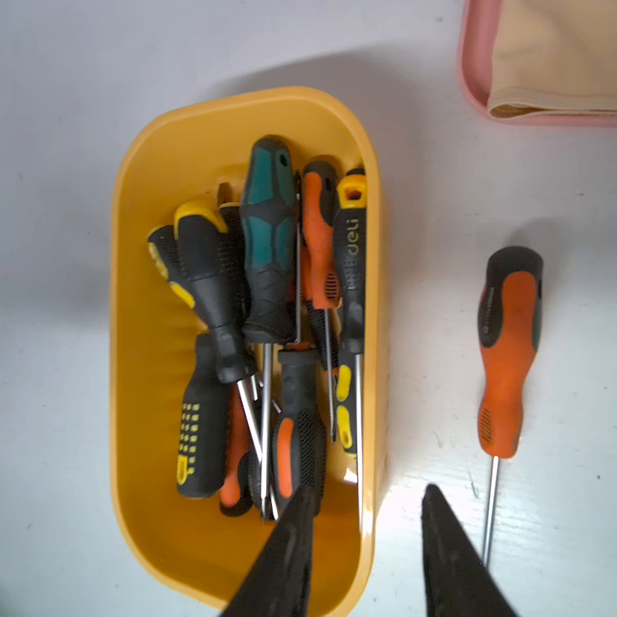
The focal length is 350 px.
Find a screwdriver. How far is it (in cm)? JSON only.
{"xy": [267, 209], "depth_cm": 18.7}
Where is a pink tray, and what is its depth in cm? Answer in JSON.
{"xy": [479, 24], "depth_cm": 19.2}
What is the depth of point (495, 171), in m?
0.194
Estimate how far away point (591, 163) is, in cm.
17.9
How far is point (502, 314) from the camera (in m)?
0.166
